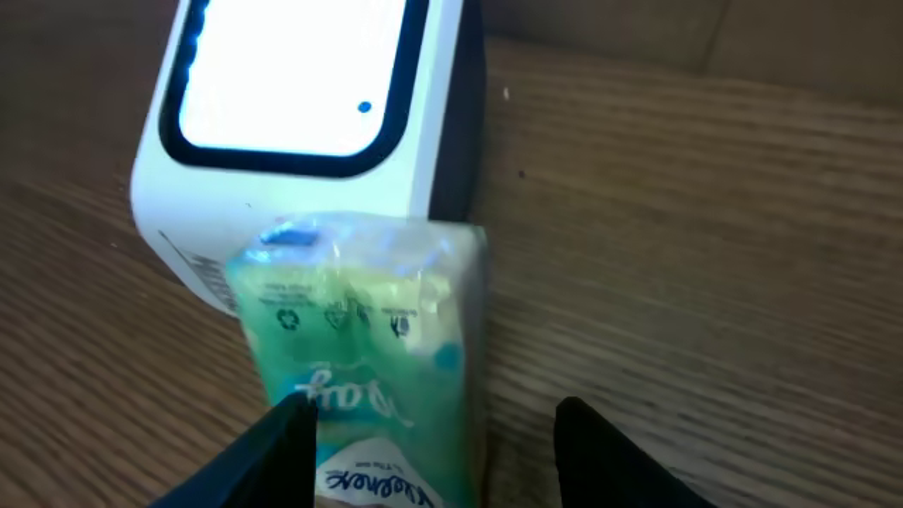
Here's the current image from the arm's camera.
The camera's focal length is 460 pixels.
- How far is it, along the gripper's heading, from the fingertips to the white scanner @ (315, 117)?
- Around 48 millimetres to go.
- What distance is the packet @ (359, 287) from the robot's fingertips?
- Roughly 35 millimetres.
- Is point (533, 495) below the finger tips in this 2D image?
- Yes.
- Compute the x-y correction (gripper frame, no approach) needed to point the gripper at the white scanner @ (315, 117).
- Move 34 millimetres left and 54 millimetres up.
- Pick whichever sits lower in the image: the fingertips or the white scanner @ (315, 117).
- In the image, the fingertips appear lower than the white scanner @ (315, 117).
